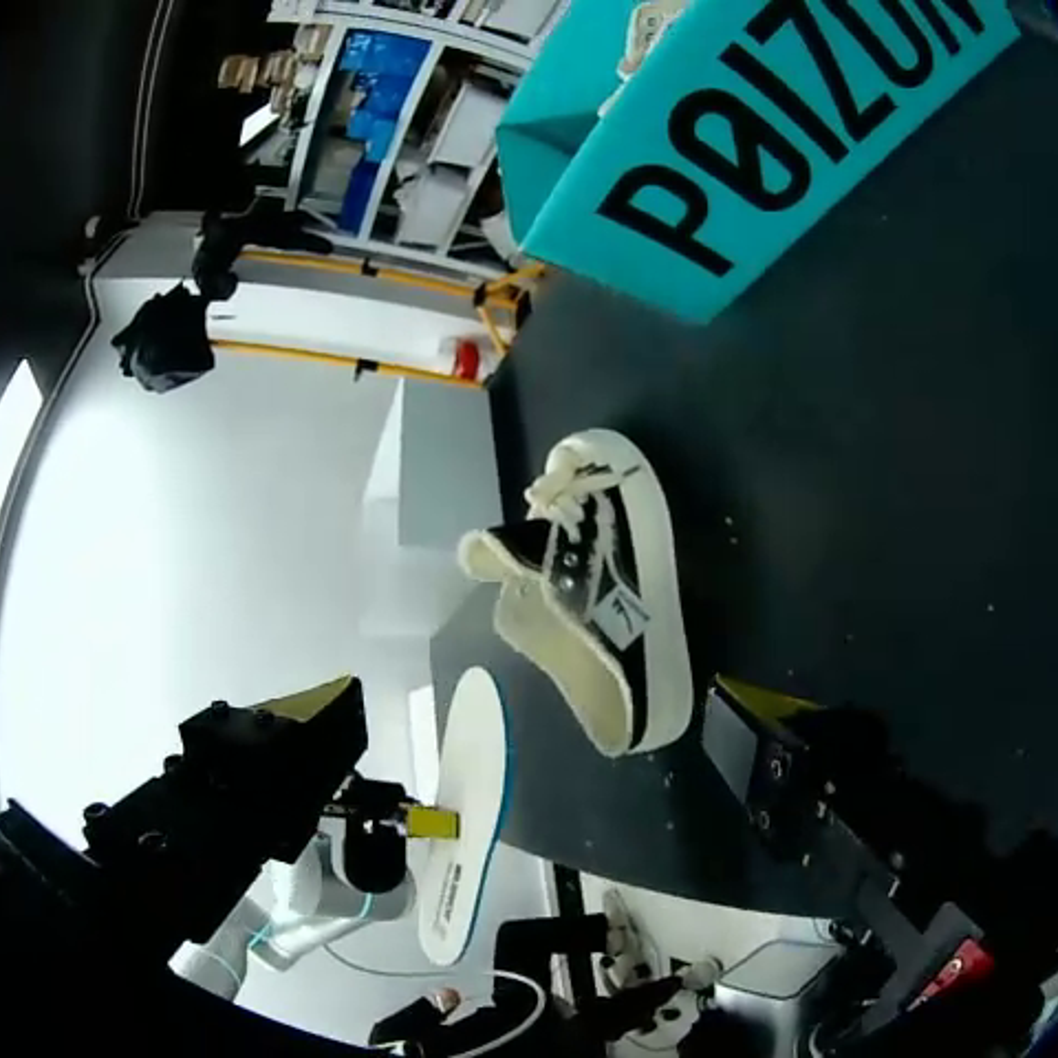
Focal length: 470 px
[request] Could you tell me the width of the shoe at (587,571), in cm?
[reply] In reality, the shoe at (587,571) is 13.4 centimetres wide.
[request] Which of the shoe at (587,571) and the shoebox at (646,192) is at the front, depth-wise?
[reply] Between the shoebox at (646,192) and the shoe at (587,571), the nearer to the camera turns out to be the shoebox.
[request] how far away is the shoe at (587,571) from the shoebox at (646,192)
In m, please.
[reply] The segment joining the shoebox at (646,192) and the shoe at (587,571) has a length of 0.237 metres.
